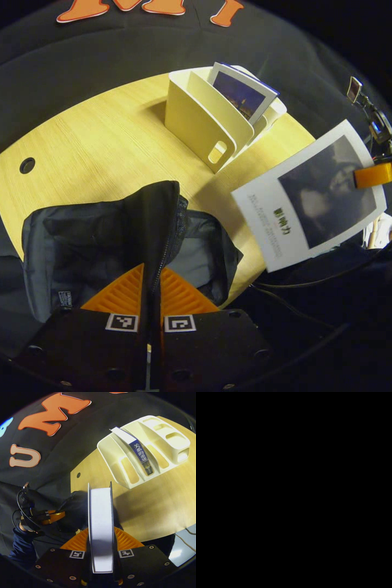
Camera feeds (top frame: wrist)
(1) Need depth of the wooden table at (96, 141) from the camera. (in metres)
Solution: Around 0.404 m.
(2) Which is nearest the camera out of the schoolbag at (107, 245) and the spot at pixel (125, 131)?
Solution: The schoolbag at (107, 245).
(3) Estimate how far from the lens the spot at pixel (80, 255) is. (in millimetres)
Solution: Around 257 mm.
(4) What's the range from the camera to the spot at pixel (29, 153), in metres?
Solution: Around 0.335 m.
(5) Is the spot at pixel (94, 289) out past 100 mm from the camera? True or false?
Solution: True.
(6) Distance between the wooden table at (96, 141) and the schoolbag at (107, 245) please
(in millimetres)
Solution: Around 323 mm.
